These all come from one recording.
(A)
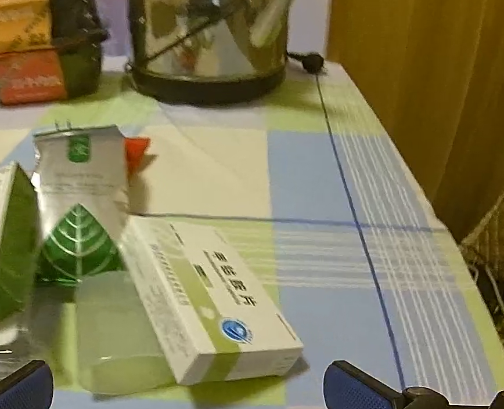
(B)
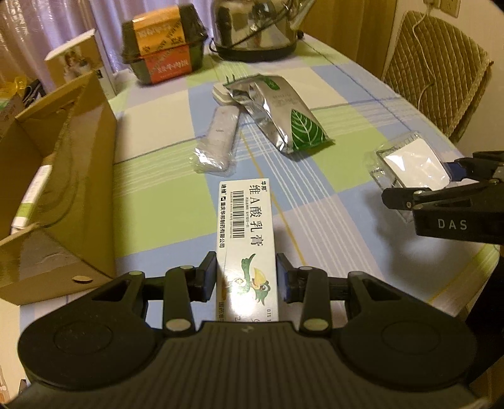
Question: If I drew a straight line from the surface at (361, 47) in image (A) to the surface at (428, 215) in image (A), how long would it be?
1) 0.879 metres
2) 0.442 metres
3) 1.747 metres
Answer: 2)

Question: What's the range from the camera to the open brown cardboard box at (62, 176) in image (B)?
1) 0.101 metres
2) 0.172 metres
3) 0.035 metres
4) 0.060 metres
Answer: 2)

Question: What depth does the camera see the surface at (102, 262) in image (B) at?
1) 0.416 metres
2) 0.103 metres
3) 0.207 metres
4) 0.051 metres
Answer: 3)

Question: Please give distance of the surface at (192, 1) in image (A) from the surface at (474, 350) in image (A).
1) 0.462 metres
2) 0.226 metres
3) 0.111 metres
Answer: 1)

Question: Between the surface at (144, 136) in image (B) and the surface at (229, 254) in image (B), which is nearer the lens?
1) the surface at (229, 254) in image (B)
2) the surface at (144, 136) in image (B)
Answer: 1)

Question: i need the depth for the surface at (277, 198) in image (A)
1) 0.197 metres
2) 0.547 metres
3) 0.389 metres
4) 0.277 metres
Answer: 3)

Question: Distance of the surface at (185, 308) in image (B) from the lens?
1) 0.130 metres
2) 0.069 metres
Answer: 2)

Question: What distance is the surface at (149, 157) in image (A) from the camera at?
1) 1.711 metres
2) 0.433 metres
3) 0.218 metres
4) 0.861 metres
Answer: 2)

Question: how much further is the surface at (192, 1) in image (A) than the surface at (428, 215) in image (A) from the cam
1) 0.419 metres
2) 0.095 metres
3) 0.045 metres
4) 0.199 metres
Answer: 2)

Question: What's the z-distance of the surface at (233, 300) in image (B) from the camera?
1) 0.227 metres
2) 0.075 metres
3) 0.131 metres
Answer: 3)

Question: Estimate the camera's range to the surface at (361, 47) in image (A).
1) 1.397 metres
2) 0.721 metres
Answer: 2)

